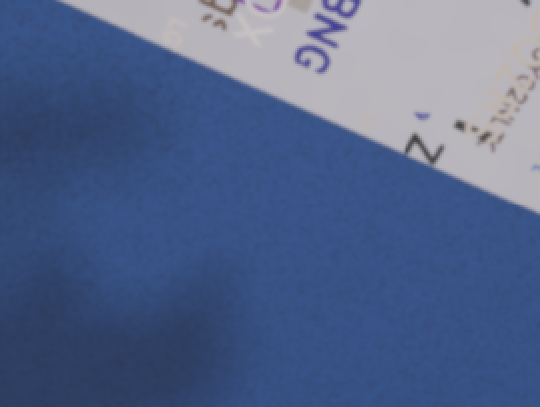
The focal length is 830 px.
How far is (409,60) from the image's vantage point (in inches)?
11.84

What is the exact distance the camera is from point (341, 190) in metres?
0.328

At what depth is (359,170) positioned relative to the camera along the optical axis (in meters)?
0.323

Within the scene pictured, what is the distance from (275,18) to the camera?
29.7 centimetres
